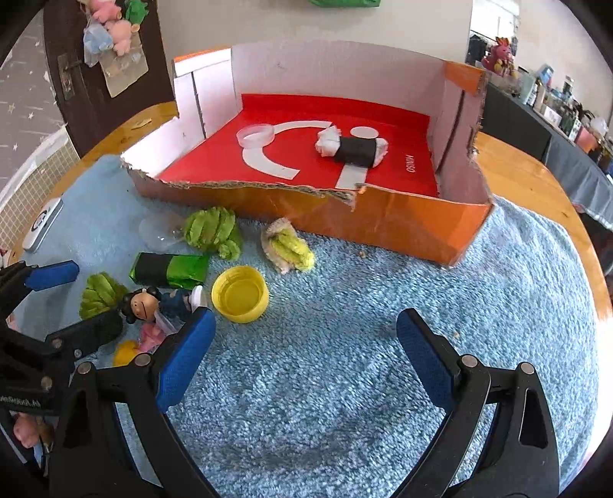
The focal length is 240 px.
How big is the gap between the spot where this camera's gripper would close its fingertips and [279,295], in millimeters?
17

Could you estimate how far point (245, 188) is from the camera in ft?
0.384

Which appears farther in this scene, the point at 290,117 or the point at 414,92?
the point at 290,117

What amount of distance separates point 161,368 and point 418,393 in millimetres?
114

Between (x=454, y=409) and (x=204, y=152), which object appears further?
(x=204, y=152)

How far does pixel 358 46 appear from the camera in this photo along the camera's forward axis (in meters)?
0.199

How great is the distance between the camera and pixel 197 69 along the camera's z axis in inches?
7.69

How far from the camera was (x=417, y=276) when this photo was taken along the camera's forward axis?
132 mm

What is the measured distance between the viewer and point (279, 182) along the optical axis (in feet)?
0.596

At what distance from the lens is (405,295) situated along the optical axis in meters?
0.126

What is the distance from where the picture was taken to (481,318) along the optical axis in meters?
0.111

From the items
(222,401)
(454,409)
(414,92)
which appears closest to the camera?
(454,409)

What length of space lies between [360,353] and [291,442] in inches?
2.24

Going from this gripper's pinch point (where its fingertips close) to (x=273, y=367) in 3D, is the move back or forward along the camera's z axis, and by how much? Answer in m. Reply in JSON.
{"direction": "back", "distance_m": 0.024}

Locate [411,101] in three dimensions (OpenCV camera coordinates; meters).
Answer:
(0.128, -0.171, 0.224)

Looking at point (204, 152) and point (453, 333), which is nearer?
point (453, 333)

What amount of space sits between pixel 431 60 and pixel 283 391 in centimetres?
32.6

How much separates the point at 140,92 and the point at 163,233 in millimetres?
1495

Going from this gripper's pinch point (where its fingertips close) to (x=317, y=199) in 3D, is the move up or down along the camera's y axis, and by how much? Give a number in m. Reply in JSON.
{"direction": "up", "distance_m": 0.058}

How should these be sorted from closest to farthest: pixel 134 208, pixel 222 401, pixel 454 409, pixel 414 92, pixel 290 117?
pixel 454 409, pixel 222 401, pixel 134 208, pixel 414 92, pixel 290 117

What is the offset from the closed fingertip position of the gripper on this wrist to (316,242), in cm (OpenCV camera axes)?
(0.6, -3.8, 2.3)

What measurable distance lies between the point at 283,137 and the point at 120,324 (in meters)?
0.231

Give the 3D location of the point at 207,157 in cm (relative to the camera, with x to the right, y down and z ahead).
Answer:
(-10.0, -9.0, 21.9)

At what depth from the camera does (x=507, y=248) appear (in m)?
0.142

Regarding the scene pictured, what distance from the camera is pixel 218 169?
20.2 centimetres

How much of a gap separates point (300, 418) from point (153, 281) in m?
0.119

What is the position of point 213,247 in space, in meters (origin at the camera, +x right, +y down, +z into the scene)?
(-0.056, 0.002, 0.139)
